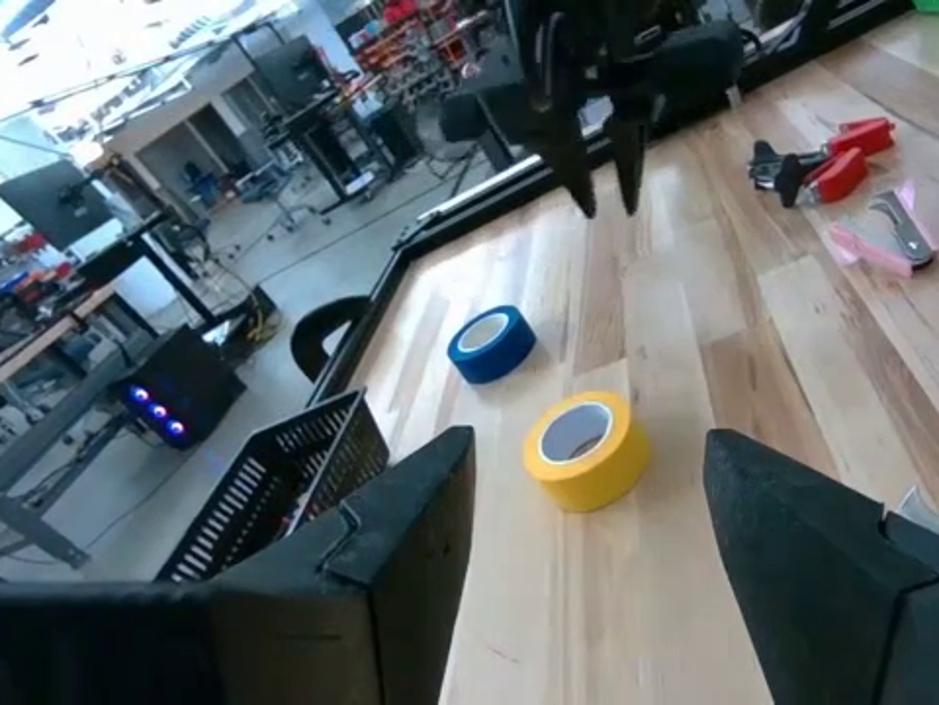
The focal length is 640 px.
Q1. Suppose a haze effect is added that grows stronger toward the bottom of the picture; which of the yellow tape roll at [585, 449] or the blue tape roll at [493, 341] looks hazier?
A1. the yellow tape roll

Q2. Suppose the blue tape roll at [493, 341] was the goal and the gripper had been traveling to the right as the camera sees it. Has it stopped short or overshot?
A2. overshot

